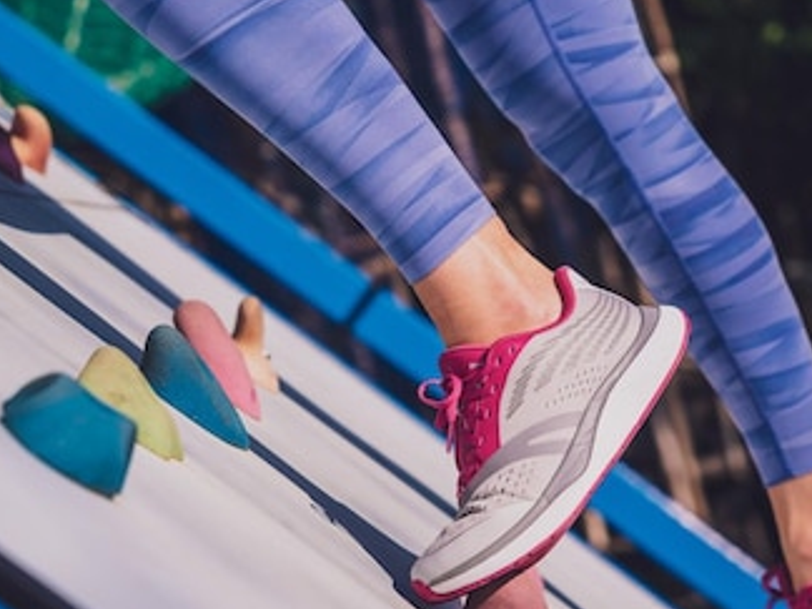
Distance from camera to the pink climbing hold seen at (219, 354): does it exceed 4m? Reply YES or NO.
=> NO
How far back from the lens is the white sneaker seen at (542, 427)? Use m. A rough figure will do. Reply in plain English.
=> It's roughly 1.9m from the lens.
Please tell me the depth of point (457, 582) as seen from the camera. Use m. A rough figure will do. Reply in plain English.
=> It's roughly 1.9m from the lens.
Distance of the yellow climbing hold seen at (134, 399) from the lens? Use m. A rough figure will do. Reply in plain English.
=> Estimated at 1.8m.
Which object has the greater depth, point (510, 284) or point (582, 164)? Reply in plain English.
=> point (582, 164)
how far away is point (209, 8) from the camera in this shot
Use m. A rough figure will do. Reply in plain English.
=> Depth: 2.0m.
